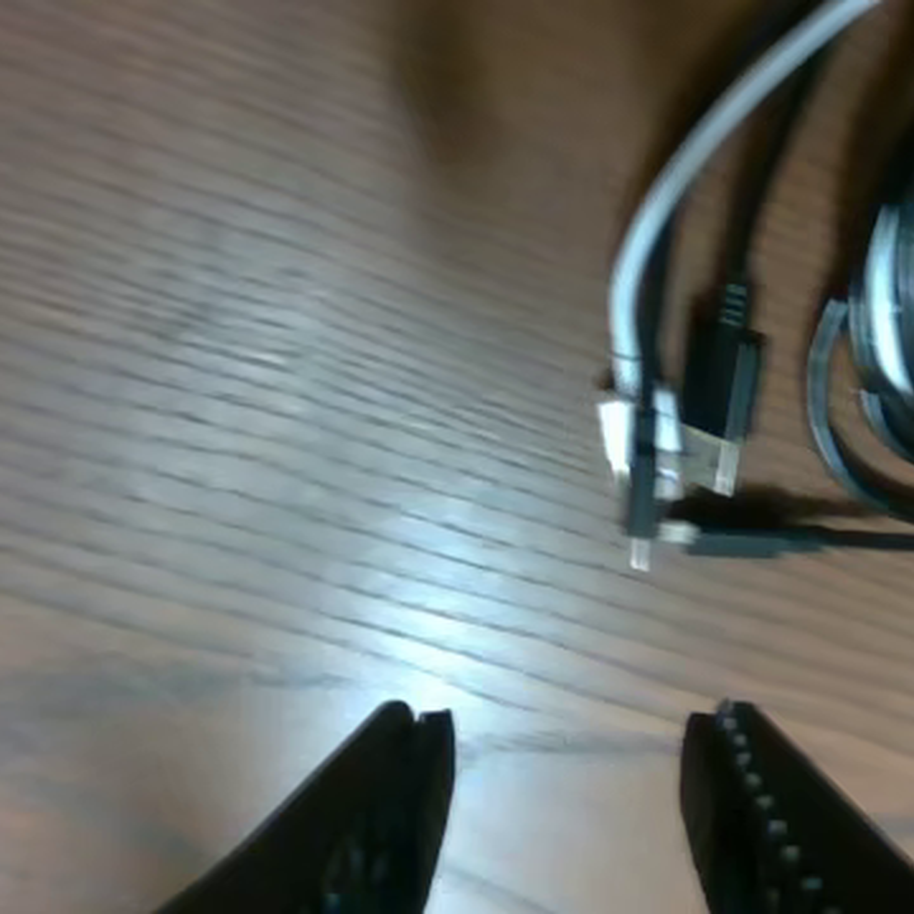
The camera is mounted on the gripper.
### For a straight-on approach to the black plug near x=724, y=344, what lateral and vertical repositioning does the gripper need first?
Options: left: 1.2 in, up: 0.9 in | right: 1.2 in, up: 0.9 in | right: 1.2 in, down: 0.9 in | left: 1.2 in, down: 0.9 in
right: 1.2 in, up: 0.9 in

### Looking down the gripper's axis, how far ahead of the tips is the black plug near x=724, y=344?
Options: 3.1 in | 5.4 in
3.1 in

